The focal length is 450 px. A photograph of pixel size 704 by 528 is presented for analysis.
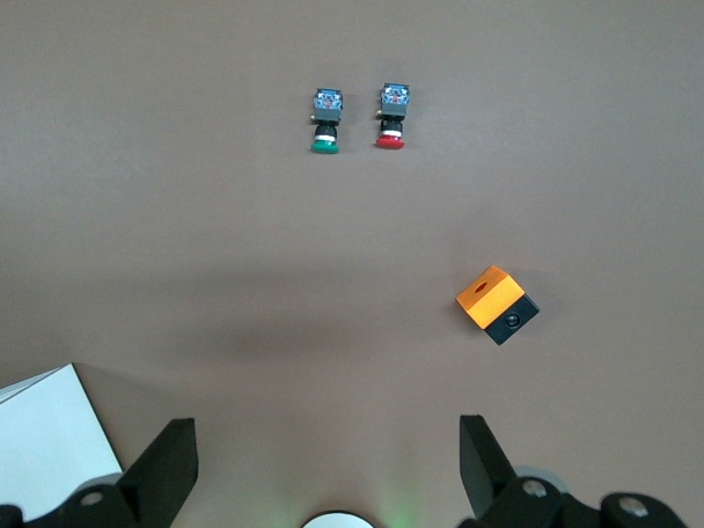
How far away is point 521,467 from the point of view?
692mm

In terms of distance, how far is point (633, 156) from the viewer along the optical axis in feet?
1.984

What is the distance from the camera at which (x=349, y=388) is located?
67.9 cm

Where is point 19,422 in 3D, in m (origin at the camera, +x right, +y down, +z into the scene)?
(-0.415, 0.197, 0.561)

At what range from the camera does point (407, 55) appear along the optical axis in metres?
0.594

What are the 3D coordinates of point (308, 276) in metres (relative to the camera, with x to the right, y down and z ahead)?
(-0.063, 0.018, 0.652)

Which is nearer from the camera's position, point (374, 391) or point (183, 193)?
point (183, 193)

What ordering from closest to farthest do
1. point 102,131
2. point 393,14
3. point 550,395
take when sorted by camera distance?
point 393,14, point 102,131, point 550,395

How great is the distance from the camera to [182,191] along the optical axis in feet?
2.091

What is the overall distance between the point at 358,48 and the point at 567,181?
13.38 inches

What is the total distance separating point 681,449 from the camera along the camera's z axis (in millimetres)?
676

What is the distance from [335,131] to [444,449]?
1.649ft

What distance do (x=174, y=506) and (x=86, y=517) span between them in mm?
36

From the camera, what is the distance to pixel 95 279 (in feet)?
2.179

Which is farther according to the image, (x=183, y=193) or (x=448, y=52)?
(x=183, y=193)

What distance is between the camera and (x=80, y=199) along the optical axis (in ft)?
2.114

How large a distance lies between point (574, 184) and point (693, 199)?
16.7 centimetres

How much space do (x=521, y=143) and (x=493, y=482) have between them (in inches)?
22.67

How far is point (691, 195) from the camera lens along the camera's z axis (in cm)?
61.0

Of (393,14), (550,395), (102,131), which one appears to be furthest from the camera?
(550,395)

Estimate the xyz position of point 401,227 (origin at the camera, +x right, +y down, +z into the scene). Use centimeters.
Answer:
(7.0, -5.2, 63.5)

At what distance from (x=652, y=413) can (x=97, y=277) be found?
857 mm
